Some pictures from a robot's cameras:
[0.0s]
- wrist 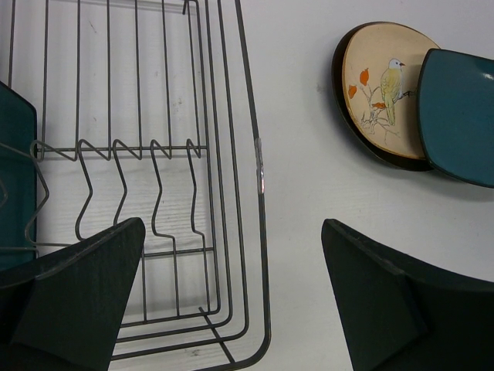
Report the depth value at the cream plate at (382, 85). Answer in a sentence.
In camera coordinates, the cream plate at (382, 85) has a depth of 41.0 cm.
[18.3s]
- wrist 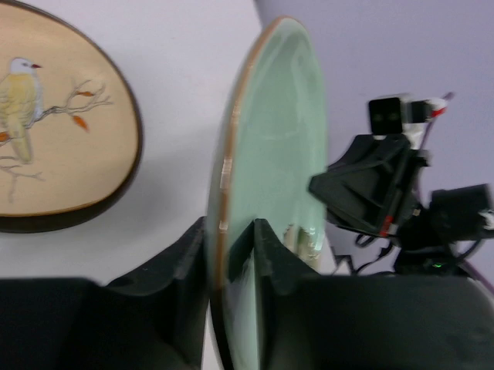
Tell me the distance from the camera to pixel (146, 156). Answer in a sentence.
Pixel (146, 156) sits 39.1 cm from the camera.
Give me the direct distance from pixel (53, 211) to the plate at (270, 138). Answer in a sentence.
Measured point to point, pixel (53, 211) and the plate at (270, 138) are 21.9 cm apart.
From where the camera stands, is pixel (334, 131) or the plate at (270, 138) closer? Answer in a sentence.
Between pixel (334, 131) and the plate at (270, 138), the one that comes first in depth is the plate at (270, 138).
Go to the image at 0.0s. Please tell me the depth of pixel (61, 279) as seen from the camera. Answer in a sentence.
The photo places pixel (61, 279) at a depth of 8.3 cm.
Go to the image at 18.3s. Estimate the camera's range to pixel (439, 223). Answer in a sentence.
The photo places pixel (439, 223) at a depth of 31.0 cm.
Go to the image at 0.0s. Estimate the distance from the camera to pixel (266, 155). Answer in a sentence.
The z-distance from the camera to pixel (266, 155) is 36.7 cm.
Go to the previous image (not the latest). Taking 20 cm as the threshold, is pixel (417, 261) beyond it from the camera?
No.
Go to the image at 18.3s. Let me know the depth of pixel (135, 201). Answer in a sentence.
The z-distance from the camera to pixel (135, 201) is 36.9 cm.
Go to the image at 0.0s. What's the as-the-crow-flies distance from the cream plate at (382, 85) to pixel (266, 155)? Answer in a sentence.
The actual distance between the cream plate at (382, 85) and pixel (266, 155) is close to 19.6 cm.
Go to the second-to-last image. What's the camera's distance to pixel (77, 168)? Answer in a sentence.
Pixel (77, 168) sits 31.1 cm from the camera.
